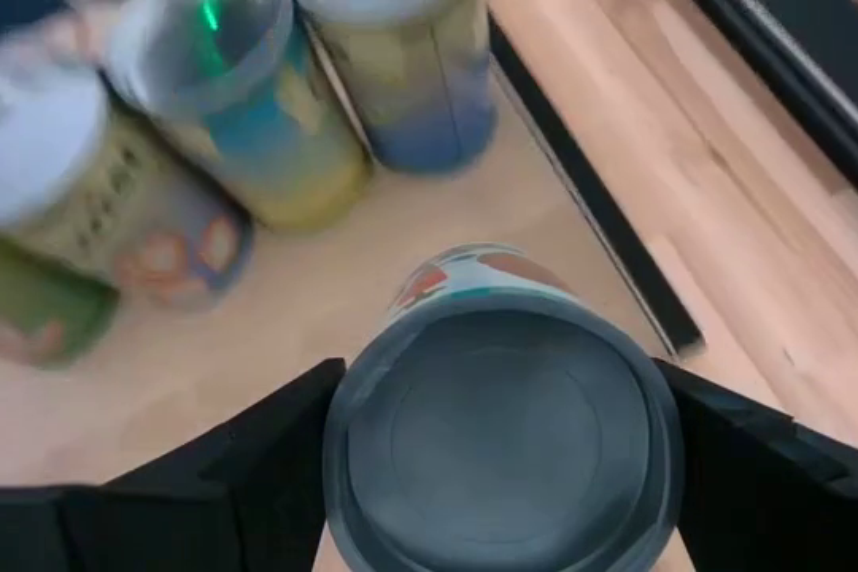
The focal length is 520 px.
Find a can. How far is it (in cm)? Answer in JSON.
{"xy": [213, 61], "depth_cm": 17.2}
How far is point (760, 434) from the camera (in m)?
0.070
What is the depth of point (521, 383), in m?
0.084
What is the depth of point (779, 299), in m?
0.351
